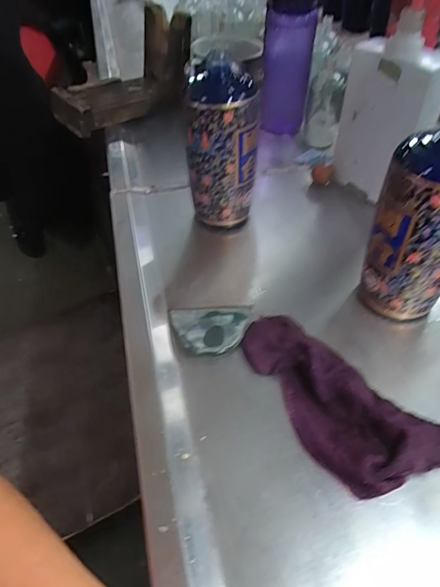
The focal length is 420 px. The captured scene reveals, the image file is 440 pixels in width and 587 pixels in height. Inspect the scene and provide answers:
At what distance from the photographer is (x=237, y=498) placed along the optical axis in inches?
12.23

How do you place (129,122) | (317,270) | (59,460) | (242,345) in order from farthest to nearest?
(59,460) > (129,122) > (317,270) > (242,345)

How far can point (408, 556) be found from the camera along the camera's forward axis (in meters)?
0.287

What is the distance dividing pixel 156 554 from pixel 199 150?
381mm

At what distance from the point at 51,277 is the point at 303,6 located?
108.5 centimetres

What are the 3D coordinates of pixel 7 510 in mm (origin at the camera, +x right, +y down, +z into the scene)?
(-133, 136, 265)

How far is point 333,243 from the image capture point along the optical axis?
641 mm

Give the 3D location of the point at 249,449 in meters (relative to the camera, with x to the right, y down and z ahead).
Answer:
(0.023, 0.124, 0.337)

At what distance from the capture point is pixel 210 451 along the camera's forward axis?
33.5cm

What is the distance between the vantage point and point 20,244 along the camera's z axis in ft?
4.065

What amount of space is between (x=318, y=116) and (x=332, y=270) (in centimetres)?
26.0

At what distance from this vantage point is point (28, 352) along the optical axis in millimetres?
1124

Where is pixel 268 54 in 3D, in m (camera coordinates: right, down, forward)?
(0.073, -0.364, 0.645)

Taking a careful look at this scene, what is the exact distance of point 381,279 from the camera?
0.402m

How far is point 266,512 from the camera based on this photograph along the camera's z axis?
0.303m

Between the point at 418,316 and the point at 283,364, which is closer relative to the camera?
the point at 283,364

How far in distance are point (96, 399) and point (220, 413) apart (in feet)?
2.477

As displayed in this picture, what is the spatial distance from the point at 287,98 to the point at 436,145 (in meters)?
0.414

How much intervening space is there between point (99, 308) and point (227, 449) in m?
0.961

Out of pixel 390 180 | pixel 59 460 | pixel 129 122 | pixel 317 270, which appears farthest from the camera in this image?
pixel 59 460

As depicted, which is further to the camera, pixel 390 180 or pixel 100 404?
pixel 100 404

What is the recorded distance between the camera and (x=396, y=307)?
0.408 m

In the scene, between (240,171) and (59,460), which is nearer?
(240,171)
